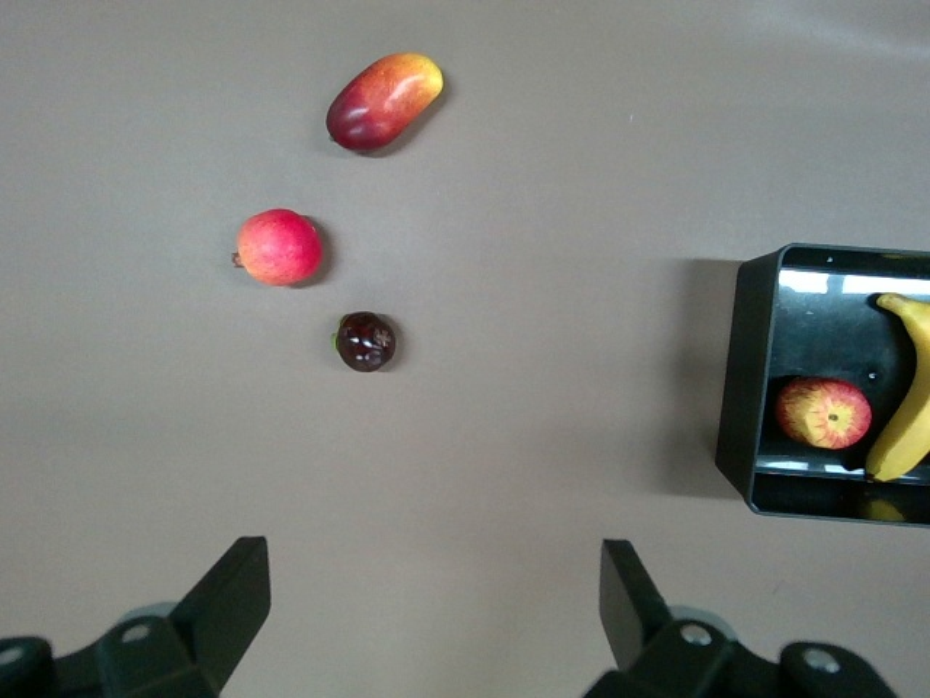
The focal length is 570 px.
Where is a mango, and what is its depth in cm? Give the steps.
Pixel: (382, 101)
Opposite edges: (337, 143), (426, 57)
Apparent size = √((426 − 337)² + (143 − 57)²) = 124 px
Actual size ≈ 11.7 cm
Depth = focal length × actual size ÷ apparent size = 570 × 11.7 ÷ 124 = 53.8 cm
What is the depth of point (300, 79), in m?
0.581
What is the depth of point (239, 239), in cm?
54.4
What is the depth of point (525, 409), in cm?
60.7
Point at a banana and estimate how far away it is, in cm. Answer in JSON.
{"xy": [903, 444], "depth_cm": 55.3}
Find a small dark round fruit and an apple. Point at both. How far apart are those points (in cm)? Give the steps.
Small dark round fruit: pixel (364, 341), depth ≈ 55.6 cm
Apple: pixel (824, 413), depth ≈ 52.4 cm
Offset in the image plane ≈ 44.3 cm
Depth offset = 55.6 − 52.4 = 3.2 cm
Straight-line distance = √(offset in the image plane² + depth offset²) = √(44.3² + 3.2²) = 44.4 cm
